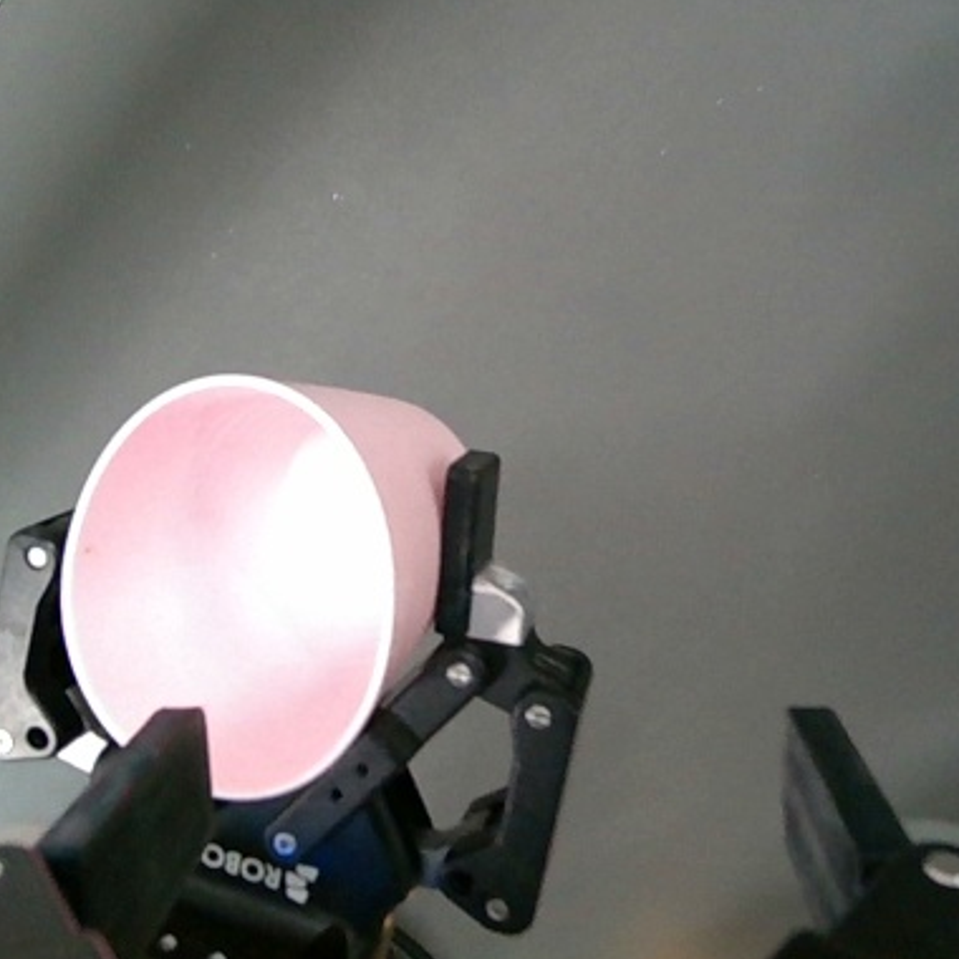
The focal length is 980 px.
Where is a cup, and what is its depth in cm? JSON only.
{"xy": [251, 556], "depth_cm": 23.8}
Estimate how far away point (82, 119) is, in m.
0.639
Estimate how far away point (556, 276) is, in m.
0.607
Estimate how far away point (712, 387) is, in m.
0.611
